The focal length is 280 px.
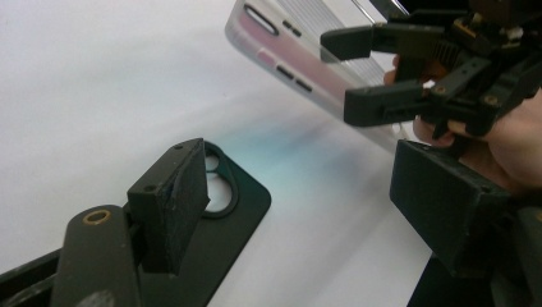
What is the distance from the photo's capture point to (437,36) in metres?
0.189

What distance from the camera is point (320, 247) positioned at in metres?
0.232

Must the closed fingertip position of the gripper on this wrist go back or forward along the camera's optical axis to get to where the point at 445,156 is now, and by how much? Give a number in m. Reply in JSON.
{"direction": "back", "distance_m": 0.026}

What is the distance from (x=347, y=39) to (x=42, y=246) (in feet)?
0.786

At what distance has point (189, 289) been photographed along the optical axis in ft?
0.544

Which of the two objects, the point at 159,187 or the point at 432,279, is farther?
the point at 432,279

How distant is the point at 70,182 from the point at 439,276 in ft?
1.116

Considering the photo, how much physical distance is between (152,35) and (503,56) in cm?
26.7

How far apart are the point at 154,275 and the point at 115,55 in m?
0.177

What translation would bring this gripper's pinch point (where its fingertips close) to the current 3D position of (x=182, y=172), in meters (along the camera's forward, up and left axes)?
(-0.036, -0.003, 0.034)

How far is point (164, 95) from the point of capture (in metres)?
0.232

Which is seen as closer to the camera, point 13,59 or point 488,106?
point 488,106

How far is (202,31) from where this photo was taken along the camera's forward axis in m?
0.285

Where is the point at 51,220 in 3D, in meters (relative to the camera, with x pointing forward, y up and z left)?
(0.161, -0.039, 0.128)

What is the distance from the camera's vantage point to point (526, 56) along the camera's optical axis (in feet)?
0.520

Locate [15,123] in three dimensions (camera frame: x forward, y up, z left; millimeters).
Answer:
(175, 19, 162)

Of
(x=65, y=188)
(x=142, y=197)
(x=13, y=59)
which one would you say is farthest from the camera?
(x=13, y=59)

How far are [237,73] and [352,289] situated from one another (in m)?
0.224

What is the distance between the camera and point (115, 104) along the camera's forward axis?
0.210 metres

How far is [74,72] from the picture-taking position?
0.679ft

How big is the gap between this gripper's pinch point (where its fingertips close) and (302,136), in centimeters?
17.1

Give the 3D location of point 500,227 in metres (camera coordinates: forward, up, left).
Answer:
(0.068, -0.018, -0.056)

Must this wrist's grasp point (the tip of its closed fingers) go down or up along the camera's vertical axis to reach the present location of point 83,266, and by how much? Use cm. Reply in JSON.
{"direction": "down", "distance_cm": 1.8}

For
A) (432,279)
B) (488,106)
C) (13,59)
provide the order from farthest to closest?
(432,279)
(13,59)
(488,106)

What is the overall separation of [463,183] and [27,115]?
0.781 ft

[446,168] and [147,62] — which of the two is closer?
[446,168]

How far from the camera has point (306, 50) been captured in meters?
0.194
